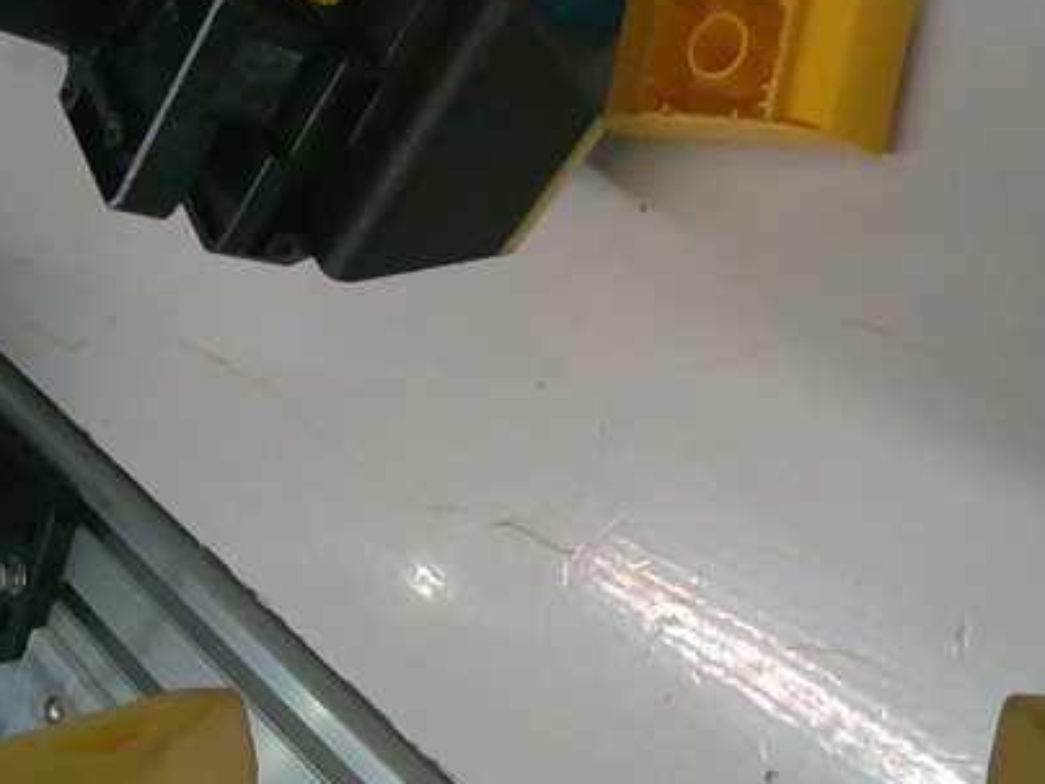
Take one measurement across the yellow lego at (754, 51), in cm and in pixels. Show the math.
Real size ≈ 5.7 cm
Opposite edges: (622, 41), (903, 63)
Size in the image = √((903 - 622)² + (63 - 41)²) = 282 px
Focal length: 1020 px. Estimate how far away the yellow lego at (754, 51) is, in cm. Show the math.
Depth = focal length · real size / size in the image = 1020 · 5.7 / 282 = 20.6 cm
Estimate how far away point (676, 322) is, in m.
0.225
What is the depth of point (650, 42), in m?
0.206
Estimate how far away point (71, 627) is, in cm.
35.7
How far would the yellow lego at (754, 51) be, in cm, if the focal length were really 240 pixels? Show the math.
Depth = focal length · real size / size in the image = 240 · 5.7 / 282 = 4.9 cm
